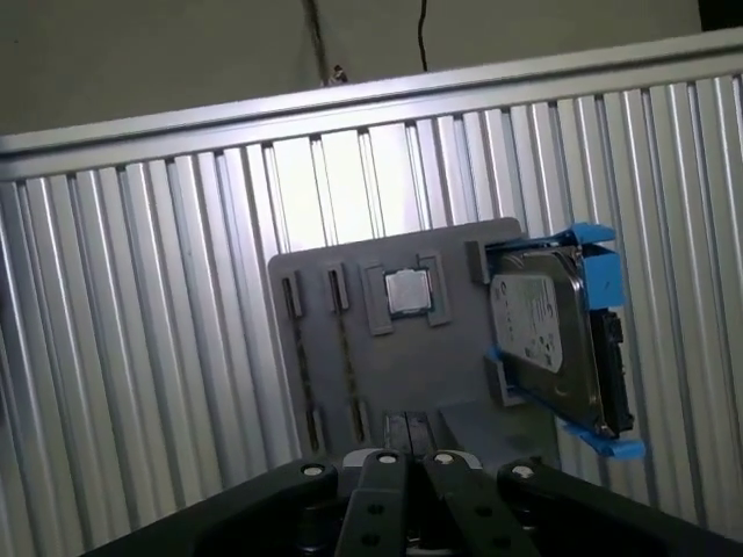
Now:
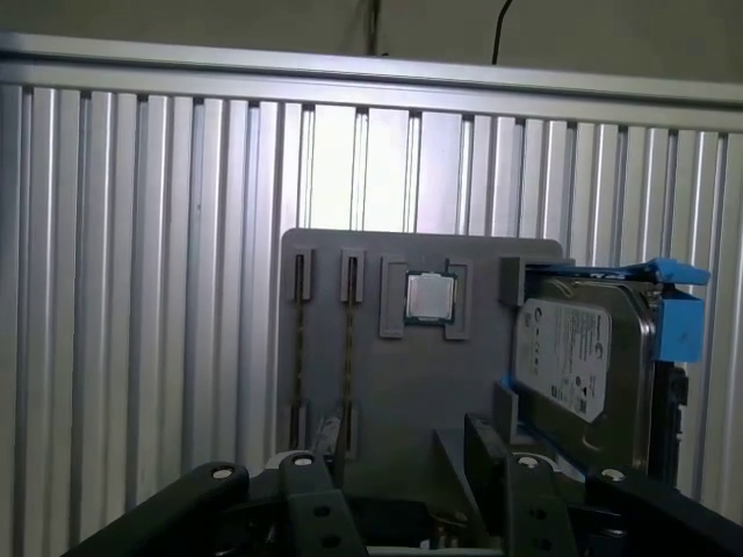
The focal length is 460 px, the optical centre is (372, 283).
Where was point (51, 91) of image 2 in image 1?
[41, 179]
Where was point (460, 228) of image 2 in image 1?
[425, 223]
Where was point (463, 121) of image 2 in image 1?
[407, 128]
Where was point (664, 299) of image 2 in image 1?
[584, 258]
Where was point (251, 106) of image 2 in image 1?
[216, 155]
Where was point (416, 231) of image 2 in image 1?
[385, 235]
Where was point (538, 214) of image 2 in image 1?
[491, 196]
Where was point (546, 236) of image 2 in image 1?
[502, 214]
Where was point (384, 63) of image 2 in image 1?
[325, 92]
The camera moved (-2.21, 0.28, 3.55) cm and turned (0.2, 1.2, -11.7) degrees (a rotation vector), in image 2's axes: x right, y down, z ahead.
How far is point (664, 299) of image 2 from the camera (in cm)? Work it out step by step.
Match in image 1: (584, 258)
Lens distortion: small
With the camera's turn undone = (584, 258) rotated by (-0.2, -1.2, 11.7) degrees = (573, 302)
Shift in x = 573 − 664 = -91 px
Pixels from centre = 573 − 372 = 201 px
Depth = (focal length × move right − pixels from centre × move ahead) / shift = (460 × (-2.21) − 201 × 3.55) / (-91) = (-1016.6 − 713.55) / (-91) = -1730.15 / (-91) = 19.0 cm
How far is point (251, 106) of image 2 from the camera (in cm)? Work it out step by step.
Match in image 1: (216, 155)
Lens distortion: small
With the camera's turn undone = (216, 155) rotated by (-0.2, -1.2, 11.7) degrees = (235, 126)
Shift in y = 126 − 106 = 20 px
Pixels from centre = 126 − 283 = -157 px
Depth = (focal length × move down − pixels from centre × move ahead) / shift = (460 × 0.28 − (-157) × 3.55) / 20 = (128.8 − (-557.35)) / 20 = 686.15 / 20 = 34.3 cm
